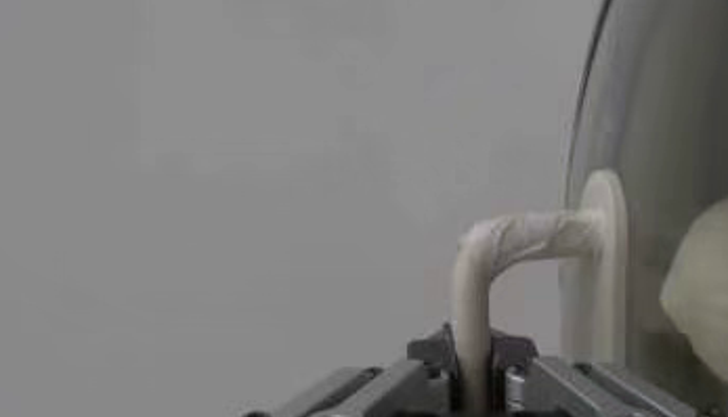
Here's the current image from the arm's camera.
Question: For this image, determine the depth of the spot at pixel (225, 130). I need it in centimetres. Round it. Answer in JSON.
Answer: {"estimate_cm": 49}

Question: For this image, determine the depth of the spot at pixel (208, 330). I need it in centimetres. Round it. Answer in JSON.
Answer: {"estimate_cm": 50}

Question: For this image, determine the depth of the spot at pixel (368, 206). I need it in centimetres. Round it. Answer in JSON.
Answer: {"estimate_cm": 49}

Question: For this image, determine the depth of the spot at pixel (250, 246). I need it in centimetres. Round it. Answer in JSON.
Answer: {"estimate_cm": 50}

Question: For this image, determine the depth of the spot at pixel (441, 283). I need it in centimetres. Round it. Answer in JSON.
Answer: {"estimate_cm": 50}

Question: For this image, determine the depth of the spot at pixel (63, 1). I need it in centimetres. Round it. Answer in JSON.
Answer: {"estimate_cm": 47}

